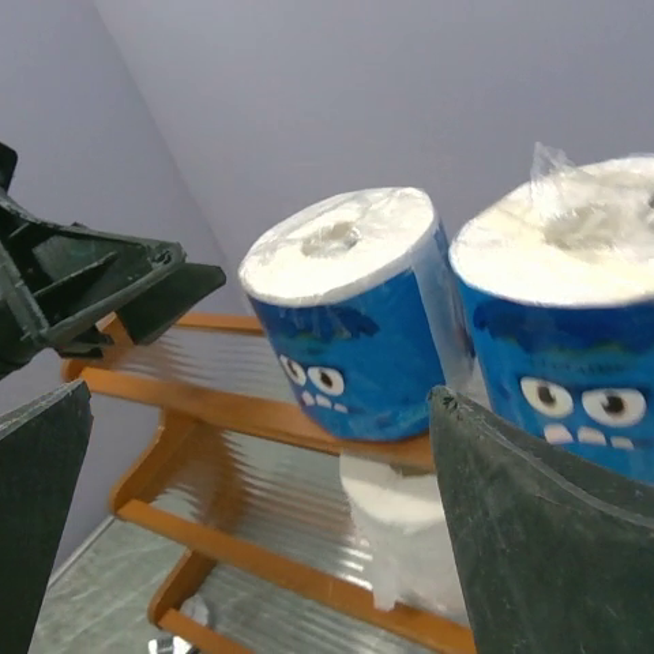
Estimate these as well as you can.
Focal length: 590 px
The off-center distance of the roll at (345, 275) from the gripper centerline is 0.037 m right.
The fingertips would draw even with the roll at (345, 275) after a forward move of 0.113 m.
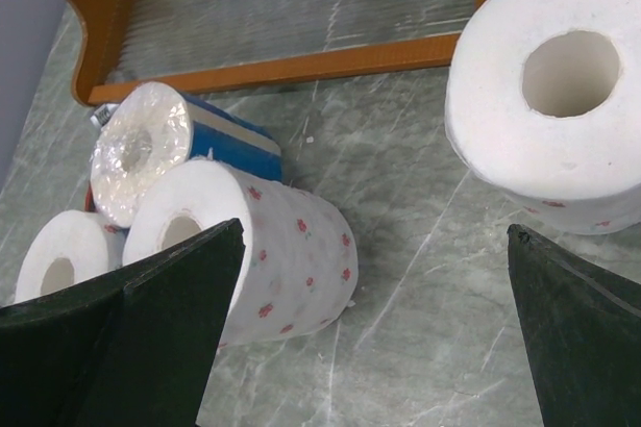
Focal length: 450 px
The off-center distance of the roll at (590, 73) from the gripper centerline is 0.096 m right.
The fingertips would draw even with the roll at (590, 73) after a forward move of 0.084 m.
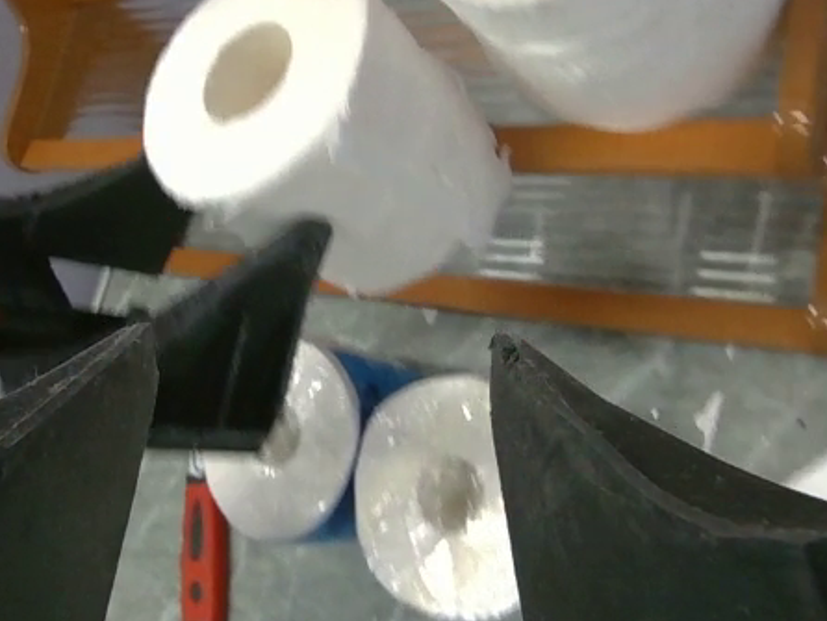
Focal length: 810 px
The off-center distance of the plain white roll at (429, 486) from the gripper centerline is 0.043 m right.
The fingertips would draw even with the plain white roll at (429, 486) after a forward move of 0.076 m.
